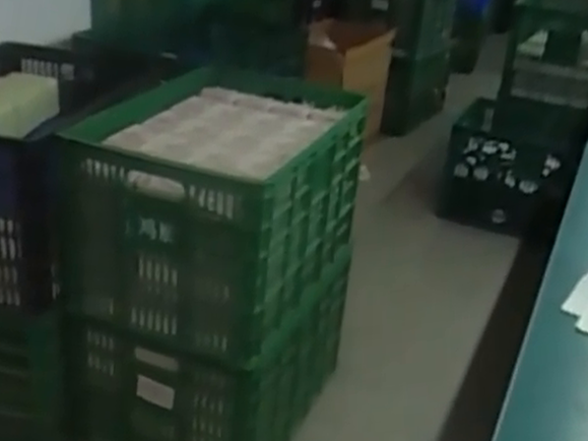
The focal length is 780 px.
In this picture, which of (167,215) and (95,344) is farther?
(95,344)

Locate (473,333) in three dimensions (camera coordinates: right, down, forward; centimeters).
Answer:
(49.6, 31.3, 217.5)

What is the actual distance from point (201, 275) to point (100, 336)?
11.89 inches

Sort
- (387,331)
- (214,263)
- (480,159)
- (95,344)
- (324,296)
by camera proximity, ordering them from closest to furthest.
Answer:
(214,263)
(95,344)
(324,296)
(387,331)
(480,159)

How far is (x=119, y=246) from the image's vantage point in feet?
4.925

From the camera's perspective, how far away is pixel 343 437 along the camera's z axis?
1.835 metres

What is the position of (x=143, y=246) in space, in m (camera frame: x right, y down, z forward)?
(-0.287, 0.049, 1.484)

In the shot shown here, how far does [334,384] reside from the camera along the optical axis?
6.495ft

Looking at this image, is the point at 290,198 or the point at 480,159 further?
the point at 480,159

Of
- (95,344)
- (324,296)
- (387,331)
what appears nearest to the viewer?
(95,344)

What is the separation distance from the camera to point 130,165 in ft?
4.630

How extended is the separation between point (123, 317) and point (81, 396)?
25.0cm

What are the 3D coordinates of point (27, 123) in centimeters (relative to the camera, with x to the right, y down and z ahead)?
(-61.1, -22.3, 177.9)

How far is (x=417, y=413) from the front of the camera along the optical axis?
6.223 ft

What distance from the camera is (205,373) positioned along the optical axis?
1578 mm

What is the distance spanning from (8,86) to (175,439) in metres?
0.919

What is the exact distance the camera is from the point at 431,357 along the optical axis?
6.807ft

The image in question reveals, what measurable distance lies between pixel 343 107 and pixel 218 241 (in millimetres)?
471

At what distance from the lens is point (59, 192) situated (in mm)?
1477

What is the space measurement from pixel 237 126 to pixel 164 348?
0.485 meters

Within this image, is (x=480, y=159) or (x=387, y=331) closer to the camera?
(x=387, y=331)

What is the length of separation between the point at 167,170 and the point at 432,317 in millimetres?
1151

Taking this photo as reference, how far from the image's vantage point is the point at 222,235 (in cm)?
141.0
